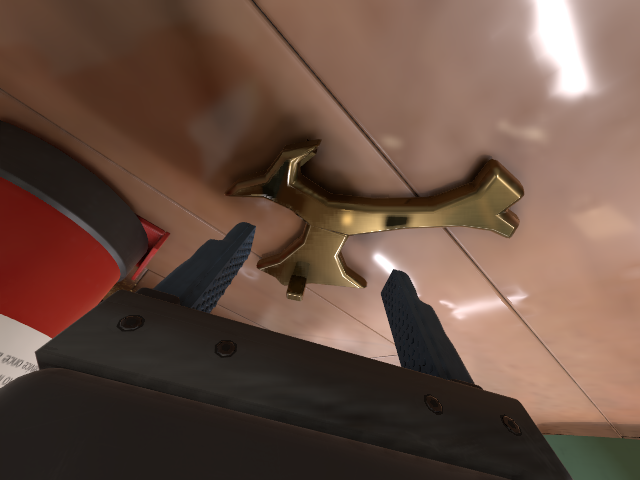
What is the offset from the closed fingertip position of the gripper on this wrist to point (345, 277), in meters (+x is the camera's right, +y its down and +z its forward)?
(0.020, 0.018, 0.049)

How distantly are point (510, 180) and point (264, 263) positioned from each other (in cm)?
17.4

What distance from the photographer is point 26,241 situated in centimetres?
14.1

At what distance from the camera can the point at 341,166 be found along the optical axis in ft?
0.462

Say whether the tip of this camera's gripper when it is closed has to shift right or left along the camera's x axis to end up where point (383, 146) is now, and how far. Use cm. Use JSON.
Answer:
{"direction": "right", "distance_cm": 3.2}

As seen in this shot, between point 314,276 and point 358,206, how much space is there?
85 mm

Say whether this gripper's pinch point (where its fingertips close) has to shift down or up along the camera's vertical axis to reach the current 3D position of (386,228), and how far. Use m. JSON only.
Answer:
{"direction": "up", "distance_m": 0.020}

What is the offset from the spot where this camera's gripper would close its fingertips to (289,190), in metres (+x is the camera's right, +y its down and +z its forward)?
(-0.019, -0.042, -0.009)

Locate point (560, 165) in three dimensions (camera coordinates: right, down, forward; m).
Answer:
(0.116, -0.036, 0.119)

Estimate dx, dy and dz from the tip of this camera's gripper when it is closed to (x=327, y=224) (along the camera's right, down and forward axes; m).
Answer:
(0.004, -0.023, 0.006)

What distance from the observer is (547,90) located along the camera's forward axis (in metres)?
0.099

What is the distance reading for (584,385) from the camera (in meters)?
0.305

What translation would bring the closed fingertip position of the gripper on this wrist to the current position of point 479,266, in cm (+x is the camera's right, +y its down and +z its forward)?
(11.7, 0.7, 2.9)

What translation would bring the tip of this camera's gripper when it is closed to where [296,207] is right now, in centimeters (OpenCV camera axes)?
(-1.5, -3.3, 0.0)

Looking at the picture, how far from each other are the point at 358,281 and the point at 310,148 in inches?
4.78

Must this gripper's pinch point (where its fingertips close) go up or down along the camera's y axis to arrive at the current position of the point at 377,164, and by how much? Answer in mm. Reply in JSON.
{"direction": "up", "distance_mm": 55}

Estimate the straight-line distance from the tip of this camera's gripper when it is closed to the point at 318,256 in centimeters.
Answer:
3.4

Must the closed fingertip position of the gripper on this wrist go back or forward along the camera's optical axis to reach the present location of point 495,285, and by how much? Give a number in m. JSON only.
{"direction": "forward", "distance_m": 0.042}

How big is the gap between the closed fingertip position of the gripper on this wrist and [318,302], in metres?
0.128

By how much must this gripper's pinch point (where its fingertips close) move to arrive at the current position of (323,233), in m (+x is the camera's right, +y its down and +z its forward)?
(0.001, -0.017, 0.014)
